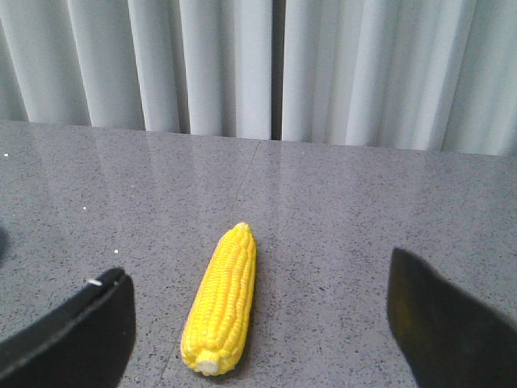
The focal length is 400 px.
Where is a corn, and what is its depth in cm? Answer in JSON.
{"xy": [216, 326], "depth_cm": 30.4}
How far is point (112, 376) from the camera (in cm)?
10.1
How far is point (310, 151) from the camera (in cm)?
68.1
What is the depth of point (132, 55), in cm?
73.4
